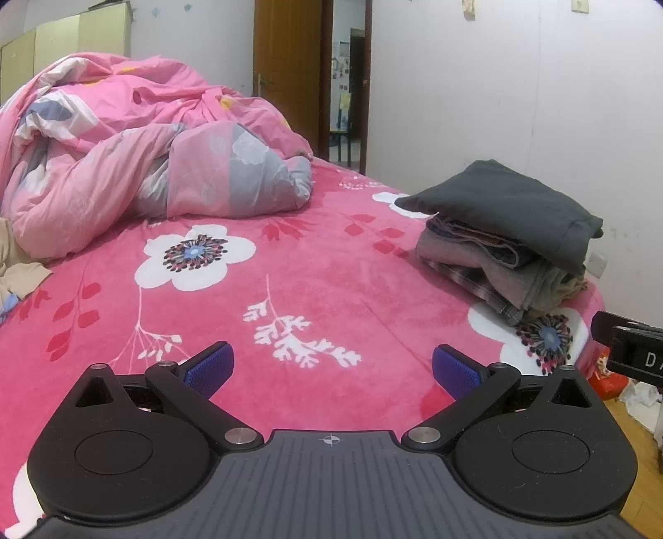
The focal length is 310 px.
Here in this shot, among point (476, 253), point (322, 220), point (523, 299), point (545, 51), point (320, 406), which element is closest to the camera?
point (320, 406)

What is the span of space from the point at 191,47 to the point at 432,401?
2859 millimetres

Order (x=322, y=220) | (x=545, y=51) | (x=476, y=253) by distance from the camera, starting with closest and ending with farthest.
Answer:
(x=476, y=253), (x=322, y=220), (x=545, y=51)

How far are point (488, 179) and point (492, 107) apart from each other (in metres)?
1.114

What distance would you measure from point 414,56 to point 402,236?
159.2 centimetres

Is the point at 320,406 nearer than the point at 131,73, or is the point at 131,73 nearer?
the point at 320,406

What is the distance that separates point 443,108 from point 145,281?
1.687m

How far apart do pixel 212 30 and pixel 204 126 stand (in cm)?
218.5

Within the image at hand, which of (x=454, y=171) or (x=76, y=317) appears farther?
(x=454, y=171)

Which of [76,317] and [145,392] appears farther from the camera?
[76,317]

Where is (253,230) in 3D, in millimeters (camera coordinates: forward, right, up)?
(649, -172, 75)

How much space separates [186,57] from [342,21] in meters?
1.632

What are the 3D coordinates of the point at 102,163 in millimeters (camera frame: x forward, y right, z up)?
(549, -551, 243)

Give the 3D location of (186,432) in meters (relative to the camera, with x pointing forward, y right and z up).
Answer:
(0.056, -0.033, -0.038)

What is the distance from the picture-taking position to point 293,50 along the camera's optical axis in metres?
2.249

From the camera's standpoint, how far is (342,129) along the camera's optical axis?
3.514 meters

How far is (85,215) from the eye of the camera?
20.91 inches

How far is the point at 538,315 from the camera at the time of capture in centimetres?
38.2

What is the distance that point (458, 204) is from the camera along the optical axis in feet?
1.238

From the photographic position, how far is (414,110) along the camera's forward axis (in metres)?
1.695

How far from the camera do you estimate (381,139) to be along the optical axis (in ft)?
6.774

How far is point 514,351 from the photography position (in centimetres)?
32.9

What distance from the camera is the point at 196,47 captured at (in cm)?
190.0
